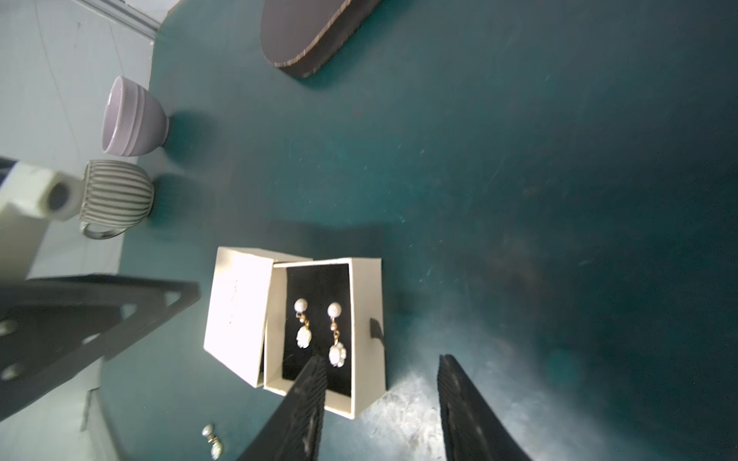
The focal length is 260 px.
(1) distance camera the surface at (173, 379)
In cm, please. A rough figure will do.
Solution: It's 32 cm away.
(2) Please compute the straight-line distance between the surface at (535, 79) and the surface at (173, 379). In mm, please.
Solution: Straight line: 454 mm.
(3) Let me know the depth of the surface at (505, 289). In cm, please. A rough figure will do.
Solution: Around 13 cm.
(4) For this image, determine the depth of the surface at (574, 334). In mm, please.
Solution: 109 mm or so.
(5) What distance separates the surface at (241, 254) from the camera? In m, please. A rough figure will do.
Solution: About 0.20 m from the camera.
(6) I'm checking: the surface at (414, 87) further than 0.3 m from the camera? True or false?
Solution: False.
